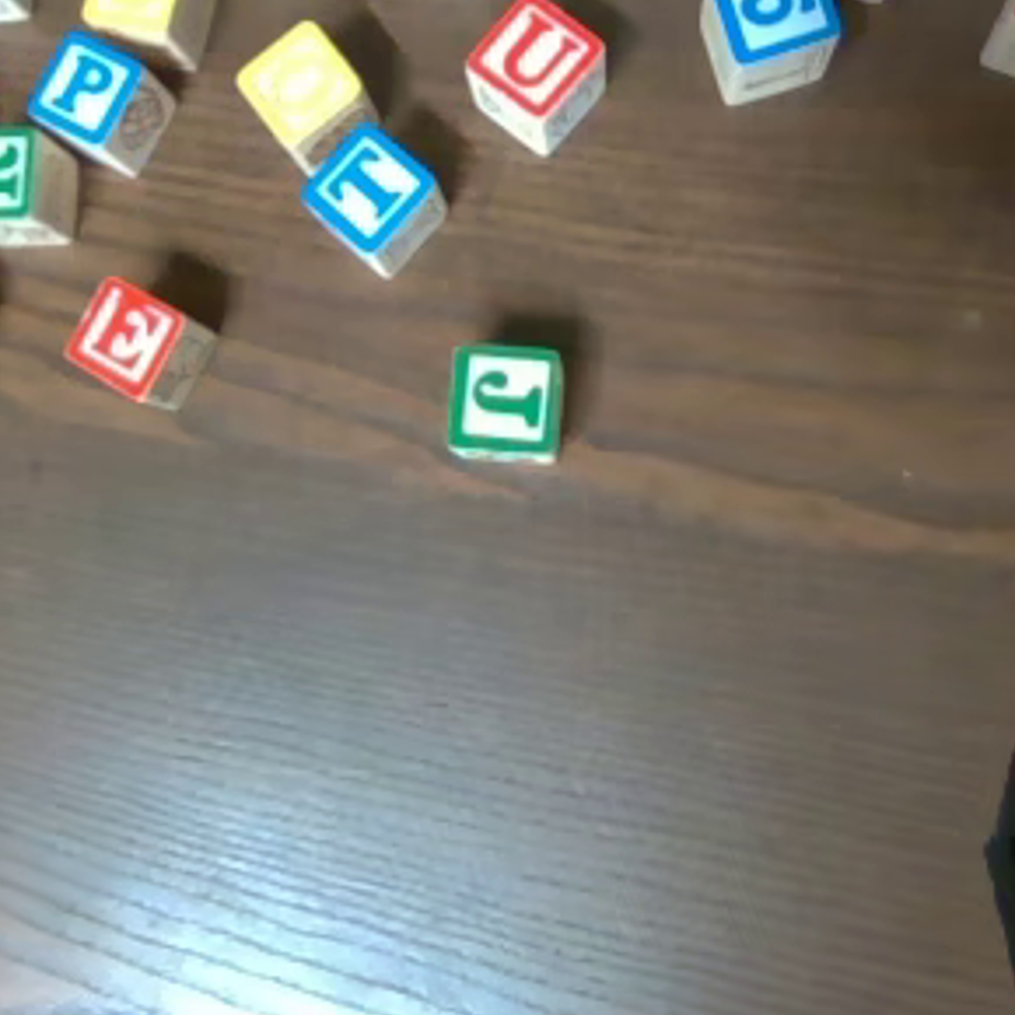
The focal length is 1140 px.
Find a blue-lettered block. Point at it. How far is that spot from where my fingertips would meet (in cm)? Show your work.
Where the fingertips would meet: pixel (378, 870), depth ≈ 9.5 cm
Blue-lettered block: pixel (99, 106), depth ≈ 35.4 cm
Forward = object depth − fingertip depth = 35.4 − 9.5 = 25.9 cm
Right of the fingertips ≈ -8.7 cm
Down from the fingertips ≈ -14.3 cm
Total distance = √(forward² + right² + down²) = √(25.9² + (-8.7)² + (-14.3)²) = 30.8 cm
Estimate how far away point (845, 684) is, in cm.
32.3
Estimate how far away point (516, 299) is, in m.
0.353
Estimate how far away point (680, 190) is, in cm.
34.6
